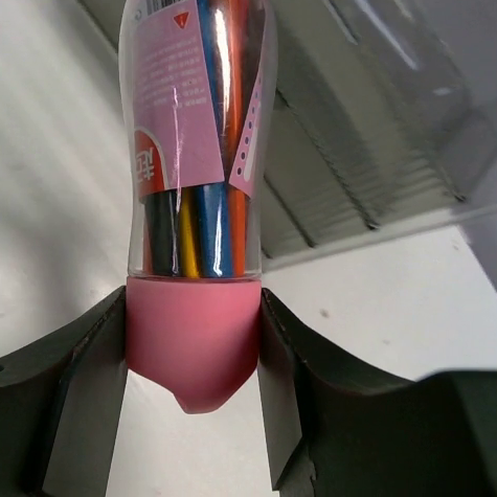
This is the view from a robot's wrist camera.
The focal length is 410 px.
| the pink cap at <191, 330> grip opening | 4 centimetres |
